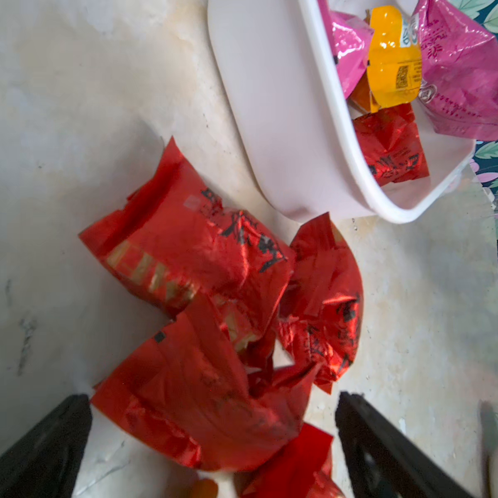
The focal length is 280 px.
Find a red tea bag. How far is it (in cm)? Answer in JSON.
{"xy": [386, 130], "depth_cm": 18.8}
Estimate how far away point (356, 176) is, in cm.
11.3
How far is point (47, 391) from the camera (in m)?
0.097
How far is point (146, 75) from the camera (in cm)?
13.3
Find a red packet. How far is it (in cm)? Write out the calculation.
Pixel: (178, 396)
Endpoints: (139, 347), (289, 440)
Size in the image = √((289 - 139)² + (440 - 347)²) = 176 px
Real size ≈ 6.3 cm
Depth = focal length × real size / size in the image = 280 × 6.3 / 176 = 10.0 cm
